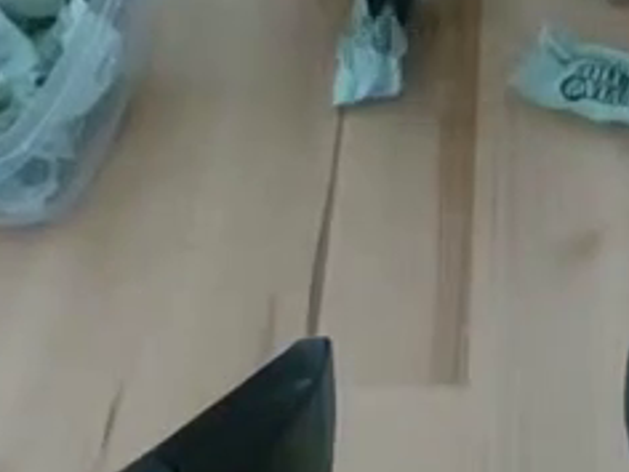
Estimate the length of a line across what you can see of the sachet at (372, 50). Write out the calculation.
Actual span ≈ 2.2 cm
Endpoints: (340, 46), (406, 55)
Apparent span = √((406 - 340)² + (55 - 46)²) = 67 px
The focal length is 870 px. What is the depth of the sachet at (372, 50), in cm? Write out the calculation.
Distance = focal length × actual span / apparent span = 870 × 2.2 / 67 = 28.6 cm
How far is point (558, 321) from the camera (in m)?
0.242
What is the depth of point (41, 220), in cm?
27.6
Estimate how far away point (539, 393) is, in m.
0.232
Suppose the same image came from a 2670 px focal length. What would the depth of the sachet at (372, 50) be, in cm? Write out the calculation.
Distance = focal length × actual span / apparent span = 2670 × 2.2 / 67 = 87.7 cm
